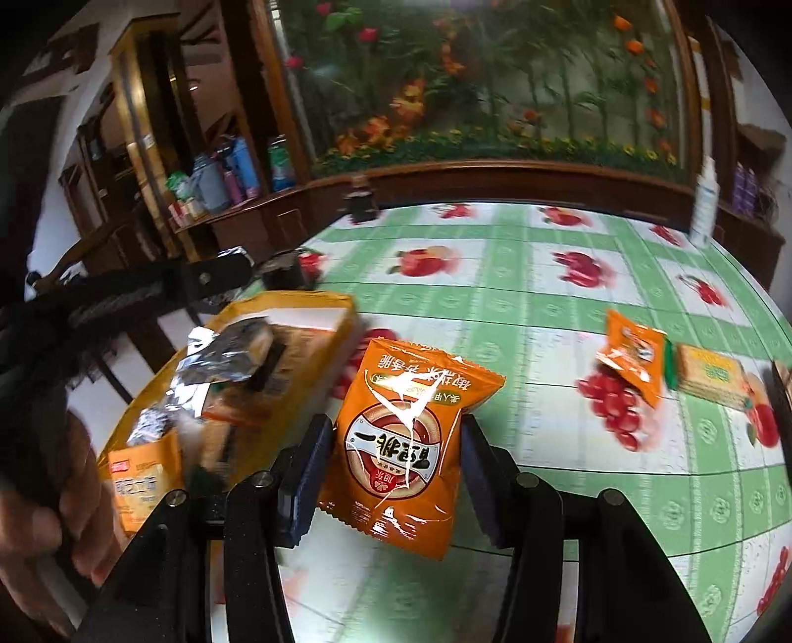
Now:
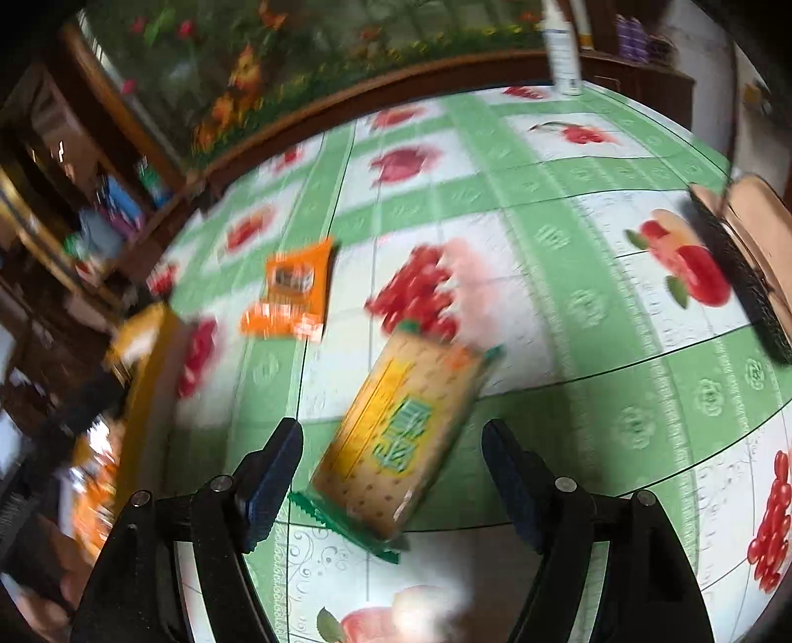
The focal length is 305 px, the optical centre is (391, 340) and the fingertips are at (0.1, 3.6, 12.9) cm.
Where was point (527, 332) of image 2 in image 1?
[676, 438]
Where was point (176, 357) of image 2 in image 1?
[346, 353]
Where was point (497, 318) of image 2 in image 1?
[661, 424]
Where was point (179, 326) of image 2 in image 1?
[357, 325]
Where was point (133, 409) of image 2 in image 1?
[296, 387]
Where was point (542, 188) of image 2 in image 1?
[686, 334]
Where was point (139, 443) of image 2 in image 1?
[287, 423]
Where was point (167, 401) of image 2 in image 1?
[323, 392]
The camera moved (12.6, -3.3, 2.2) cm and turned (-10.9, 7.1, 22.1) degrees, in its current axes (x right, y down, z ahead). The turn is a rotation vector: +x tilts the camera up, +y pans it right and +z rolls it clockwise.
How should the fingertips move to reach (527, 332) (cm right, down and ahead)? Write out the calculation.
Match in image 1: (676, 438)
Lens distortion: too large to triangulate
Estimated depth ≈ 14.4 cm
Right of the camera ≈ 7.0 cm
Down from the camera ≈ -0.5 cm
Offset = (right, down, depth) - fingertips = (7.0, -0.5, 14.4) - (0.1, 3.6, 12.9) = (6.9, -4.1, 1.5) cm
Is that point where the fingertips would close? no
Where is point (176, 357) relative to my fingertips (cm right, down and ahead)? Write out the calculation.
Match in image 1: (346, 353)
Lens distortion: too large to triangulate
Estimated depth ≈ 23.2 cm
Right of the camera ≈ -20.0 cm
Down from the camera ≈ 1.5 cm
Offset = (right, down, depth) - fingertips = (-20.0, 1.5, 23.2) - (0.1, 3.6, 12.9) = (-20.1, -2.1, 10.3) cm
Is that point where the fingertips would close? no
